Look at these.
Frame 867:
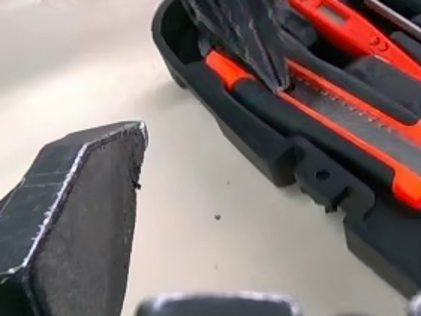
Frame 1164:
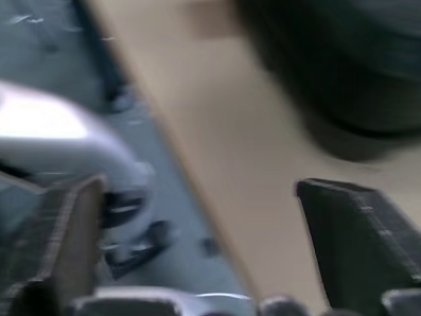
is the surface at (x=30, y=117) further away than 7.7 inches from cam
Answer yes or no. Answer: yes
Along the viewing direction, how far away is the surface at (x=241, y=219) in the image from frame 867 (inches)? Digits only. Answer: 9.4
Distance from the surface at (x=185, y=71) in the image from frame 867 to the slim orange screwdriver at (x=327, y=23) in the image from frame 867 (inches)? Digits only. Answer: 2.7
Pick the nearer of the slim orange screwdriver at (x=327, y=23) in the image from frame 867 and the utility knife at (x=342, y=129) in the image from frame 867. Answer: utility knife
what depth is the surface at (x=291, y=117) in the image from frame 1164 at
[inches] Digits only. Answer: 8.1
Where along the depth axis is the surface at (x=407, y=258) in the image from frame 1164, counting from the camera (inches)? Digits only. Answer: 2.7
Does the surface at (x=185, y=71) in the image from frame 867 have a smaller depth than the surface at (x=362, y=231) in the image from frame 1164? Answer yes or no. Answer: no
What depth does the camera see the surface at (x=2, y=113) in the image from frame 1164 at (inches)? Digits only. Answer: 14.6
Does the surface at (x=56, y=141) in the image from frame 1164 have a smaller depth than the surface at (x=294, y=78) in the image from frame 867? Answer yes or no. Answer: no
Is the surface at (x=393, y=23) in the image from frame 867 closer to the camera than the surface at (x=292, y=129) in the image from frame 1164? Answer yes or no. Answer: no
